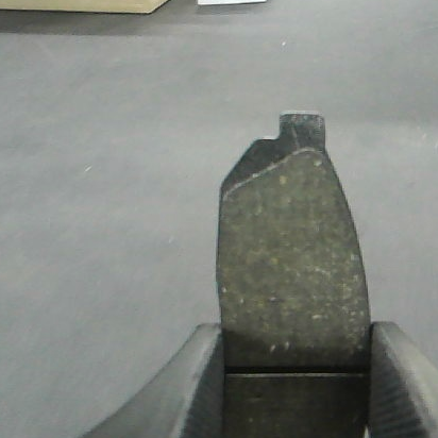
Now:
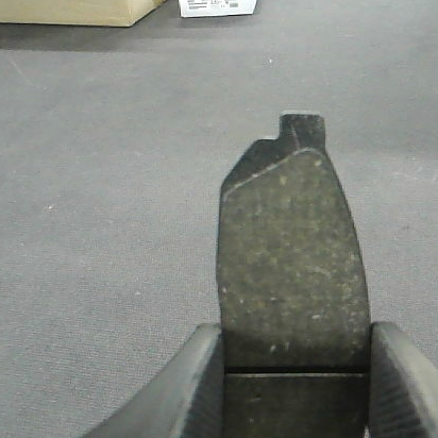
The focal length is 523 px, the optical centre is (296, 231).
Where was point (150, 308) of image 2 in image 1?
[183, 251]
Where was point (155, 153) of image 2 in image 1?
[180, 124]
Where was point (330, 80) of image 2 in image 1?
[340, 60]
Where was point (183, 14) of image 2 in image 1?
[200, 2]
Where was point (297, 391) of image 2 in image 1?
moved
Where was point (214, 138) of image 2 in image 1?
[233, 111]
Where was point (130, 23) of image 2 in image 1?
[150, 10]
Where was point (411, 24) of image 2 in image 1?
[417, 11]
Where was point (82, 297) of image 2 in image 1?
[122, 241]
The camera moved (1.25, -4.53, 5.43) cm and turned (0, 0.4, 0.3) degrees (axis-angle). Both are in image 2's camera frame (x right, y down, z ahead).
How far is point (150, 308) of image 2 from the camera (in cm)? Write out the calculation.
Same point in image 1: (183, 251)
Lens distortion: small
Without the rotation = (183, 251) rotated by (0, -0.4, -0.3) degrees = (179, 252)
Shift in y = 252 − 308 = -56 px
Pixels from centre = 252 − 231 = 21 px
Depth = (focal length × move down − pixels from centre × move ahead) / shift = (523 × (-4.53) − 21 × 5.43) / (-56) = (-2369.19 − 114.03) / (-56) = -2483.22 / (-56) = 44.3 cm
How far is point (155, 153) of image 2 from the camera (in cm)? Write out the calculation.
Same point in image 1: (180, 124)
Lens distortion: small
Without the rotation = (180, 124) rotated by (0, -0.4, -0.3) degrees = (176, 124)
Shift in y = 124 − 153 = -29 px
Pixels from centre = 124 − 231 = -107 px
Depth = (focal length × move down − pixels from centre × move ahead) / shift = (523 × (-4.53) − (-107) × 5.43) / (-29) = (-2369.19 − (-581.01)) / (-29) = -1788.18 / (-29) = 61.7 cm
